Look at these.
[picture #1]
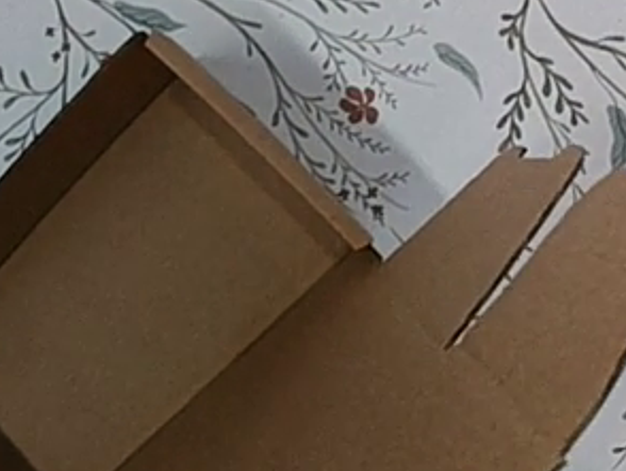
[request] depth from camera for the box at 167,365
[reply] 10.2 inches
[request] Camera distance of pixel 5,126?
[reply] 10.3 inches
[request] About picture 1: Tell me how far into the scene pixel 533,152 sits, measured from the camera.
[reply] 10.0 inches
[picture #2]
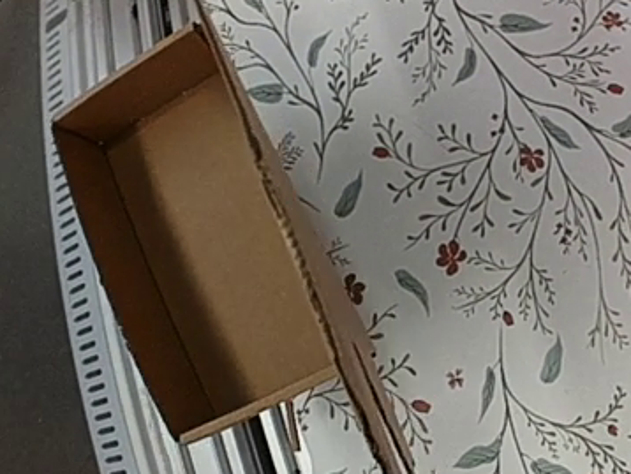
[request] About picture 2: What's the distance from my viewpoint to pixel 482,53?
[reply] 13.7 inches
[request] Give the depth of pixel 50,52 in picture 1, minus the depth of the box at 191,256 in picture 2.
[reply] -2.3 inches
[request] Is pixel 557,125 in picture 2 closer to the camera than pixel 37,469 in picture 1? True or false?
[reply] false
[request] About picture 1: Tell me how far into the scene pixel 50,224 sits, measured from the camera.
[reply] 10.3 inches
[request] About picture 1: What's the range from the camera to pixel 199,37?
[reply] 10.2 inches
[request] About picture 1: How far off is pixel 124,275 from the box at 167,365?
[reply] 1.4 inches
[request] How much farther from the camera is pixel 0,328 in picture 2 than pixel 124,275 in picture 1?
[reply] 8.7 inches
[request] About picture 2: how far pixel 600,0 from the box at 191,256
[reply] 11.3 inches
